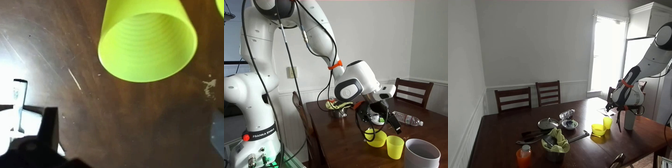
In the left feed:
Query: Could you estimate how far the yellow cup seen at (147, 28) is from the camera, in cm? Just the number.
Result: 28.0
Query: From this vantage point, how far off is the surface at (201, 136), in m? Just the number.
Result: 0.517
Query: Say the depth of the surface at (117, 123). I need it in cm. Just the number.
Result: 48.0
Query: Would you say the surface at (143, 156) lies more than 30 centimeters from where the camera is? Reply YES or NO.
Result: YES.
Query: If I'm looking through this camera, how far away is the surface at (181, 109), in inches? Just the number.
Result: 17.8
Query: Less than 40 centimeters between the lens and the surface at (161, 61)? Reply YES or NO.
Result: YES.
